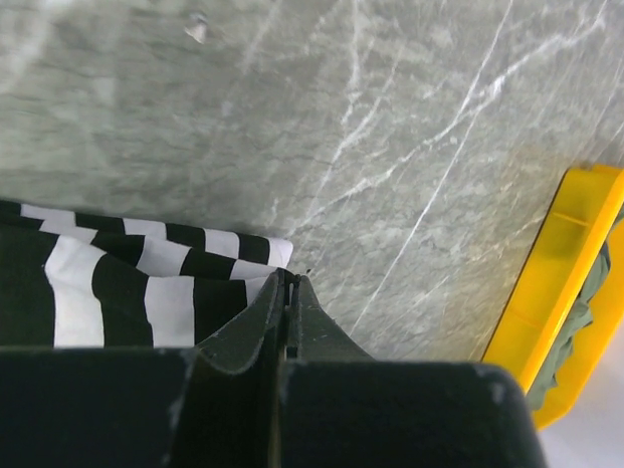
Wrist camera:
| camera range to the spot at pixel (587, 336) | 58.6 centimetres |
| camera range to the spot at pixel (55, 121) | 15.6 centimetres |
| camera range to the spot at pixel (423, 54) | 24.9 centimetres |
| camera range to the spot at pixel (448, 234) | 34.4 centimetres |
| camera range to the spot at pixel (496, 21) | 27.4 centimetres |
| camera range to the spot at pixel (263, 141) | 21.1 centimetres |
